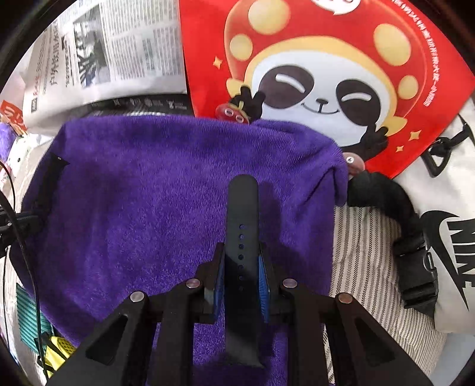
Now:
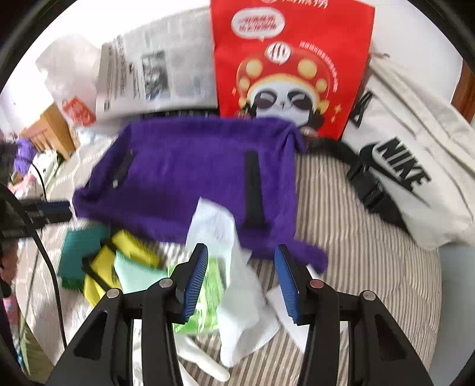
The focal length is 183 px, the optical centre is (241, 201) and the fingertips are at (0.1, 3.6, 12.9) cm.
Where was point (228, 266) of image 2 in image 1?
out of view
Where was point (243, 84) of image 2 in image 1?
[238, 48]
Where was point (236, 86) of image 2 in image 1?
[223, 52]
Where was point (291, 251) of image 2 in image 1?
out of view
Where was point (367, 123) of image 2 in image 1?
[449, 176]
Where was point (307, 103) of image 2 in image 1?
[370, 111]
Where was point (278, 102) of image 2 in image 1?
[312, 97]
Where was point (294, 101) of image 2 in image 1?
[347, 102]
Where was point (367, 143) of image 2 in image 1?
[438, 208]
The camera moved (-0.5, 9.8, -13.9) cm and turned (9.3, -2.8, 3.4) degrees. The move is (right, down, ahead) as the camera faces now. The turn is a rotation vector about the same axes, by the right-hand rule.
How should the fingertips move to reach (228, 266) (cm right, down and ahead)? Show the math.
Same point in image 1: out of view, so can't triangulate
Depth by eye ≈ 13.8 cm
Right of the camera ≈ -1.1 cm
Down from the camera ≈ 5.1 cm
Offset = (right, down, depth) - fingertips = (-1.1, 5.1, 13.8) - (0.1, 3.6, 12.9) = (-1.2, 1.5, 0.9) cm
Between the fingers? maybe
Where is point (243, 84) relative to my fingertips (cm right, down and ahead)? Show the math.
Same point in image 1: (238, 48)
Lens distortion: too large to triangulate
Depth by eye ≈ 24.9 cm
Right of the camera ≈ 0.3 cm
Down from the camera ≈ -18.8 cm
Offset = (right, down, depth) - fingertips = (0.3, -18.8, 24.9) - (0.1, 3.6, 12.9) = (0.2, -22.4, 12.0) cm
Between the fingers? no
